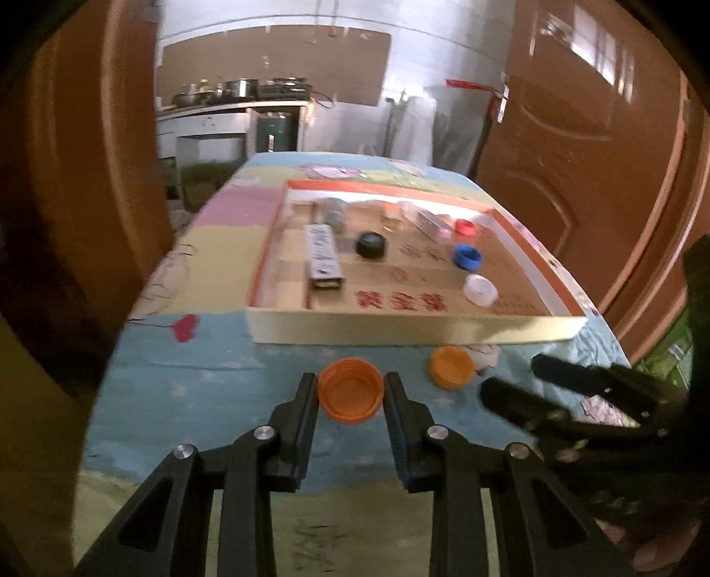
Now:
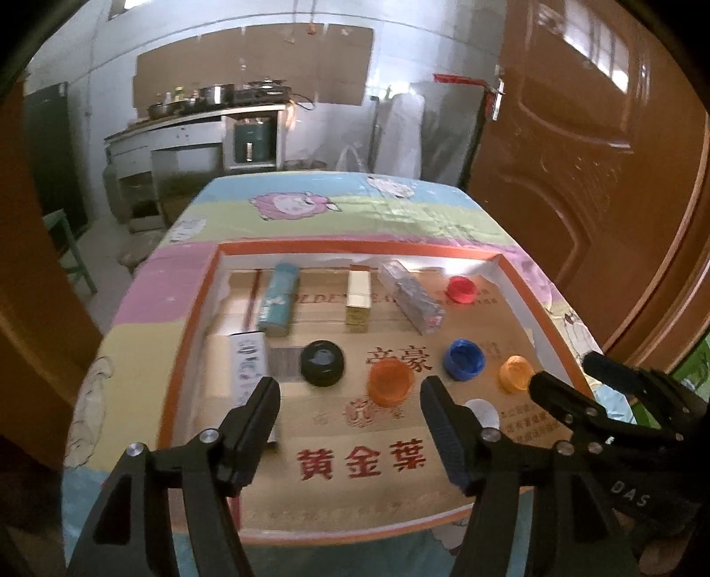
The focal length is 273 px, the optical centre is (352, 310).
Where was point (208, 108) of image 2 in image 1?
[234, 100]
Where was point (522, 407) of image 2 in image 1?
[514, 295]
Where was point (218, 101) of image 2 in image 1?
[243, 94]
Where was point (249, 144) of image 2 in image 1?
[271, 137]
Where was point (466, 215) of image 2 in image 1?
[468, 191]
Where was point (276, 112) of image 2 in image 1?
[298, 107]
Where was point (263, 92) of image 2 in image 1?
[287, 88]
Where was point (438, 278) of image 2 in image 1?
[447, 219]
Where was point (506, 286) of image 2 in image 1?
[499, 229]
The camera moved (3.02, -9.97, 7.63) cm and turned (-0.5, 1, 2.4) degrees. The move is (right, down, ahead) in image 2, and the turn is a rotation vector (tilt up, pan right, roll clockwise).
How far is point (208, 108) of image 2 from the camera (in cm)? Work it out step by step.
In image 1: (234, 100)
Lens distortion: too large to triangulate
Depth by eye ≈ 105.3 cm
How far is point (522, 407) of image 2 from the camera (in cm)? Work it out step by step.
In image 1: (514, 295)
Lens distortion: too large to triangulate
Depth by eye ≈ 17.4 cm
